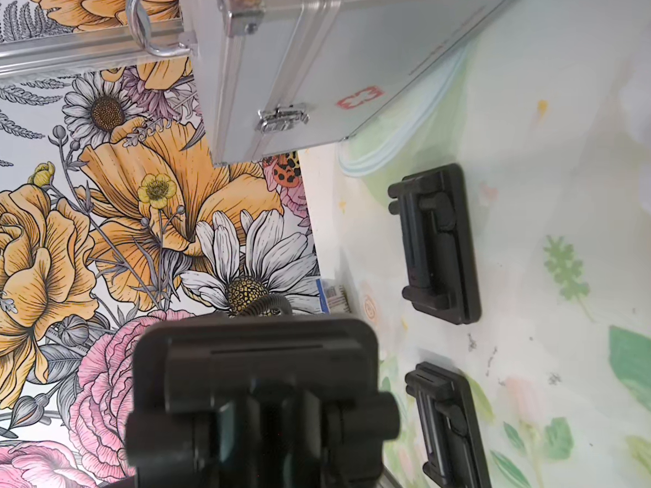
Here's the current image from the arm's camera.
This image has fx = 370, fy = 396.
[request] please estimate depth for the stand at (253,354)
[reply] about 8.5 centimetres
[request] From this vantage point, how far off is the surface at (442,238)?
[reply] about 30.0 centimetres
[request] Which of the surface at (221,244) and the silver case at (352,35) is the camera farther from?
[reply] the surface at (221,244)
[request] Please report the distance between the lens and the surface at (106,57).
[reply] about 57.6 centimetres
